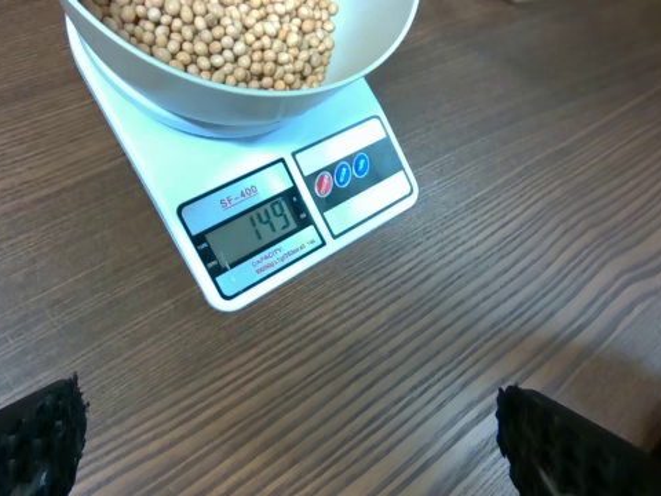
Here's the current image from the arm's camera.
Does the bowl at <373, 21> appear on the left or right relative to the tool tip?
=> Right, as far as I can tell.
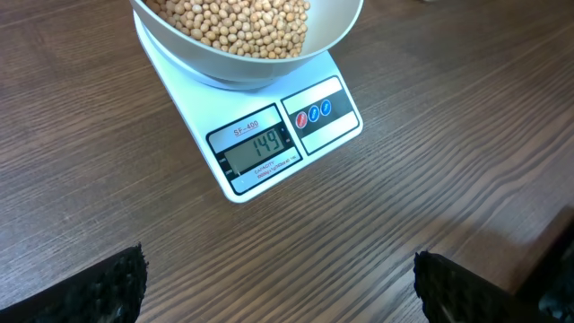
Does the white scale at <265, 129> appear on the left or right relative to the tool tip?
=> Left, as far as I can tell.
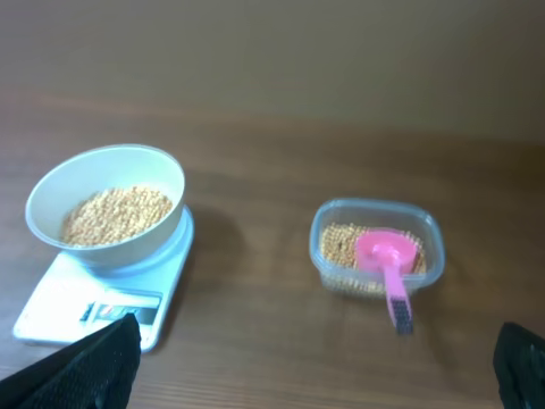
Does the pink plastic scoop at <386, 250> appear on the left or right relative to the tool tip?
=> Right, as far as I can tell.
